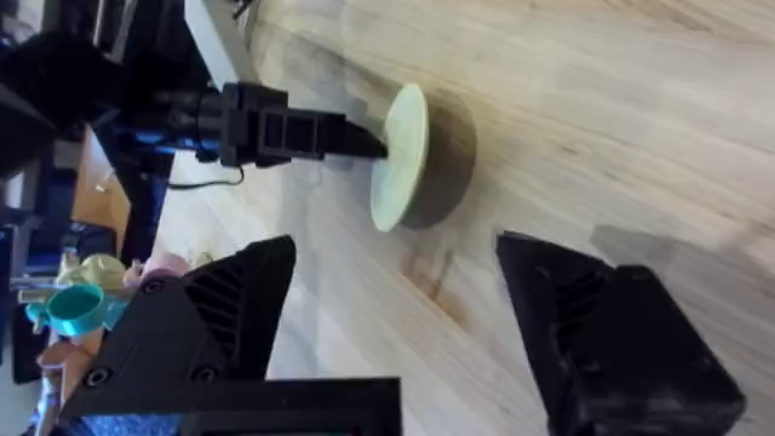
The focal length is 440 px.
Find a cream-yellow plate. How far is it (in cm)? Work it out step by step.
Position in the image: (396, 176)
Edges: (383, 230), (418, 87)
Apparent size = √((418 − 383)² + (230 − 87)²) = 147 px
Physical size ≈ 10.8 cm
Depth = focal length × physical size / apparent size = 440 × 10.8 / 147 = 32.3 cm
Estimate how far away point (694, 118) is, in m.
0.23
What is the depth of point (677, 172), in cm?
23.4
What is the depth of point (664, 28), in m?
0.24
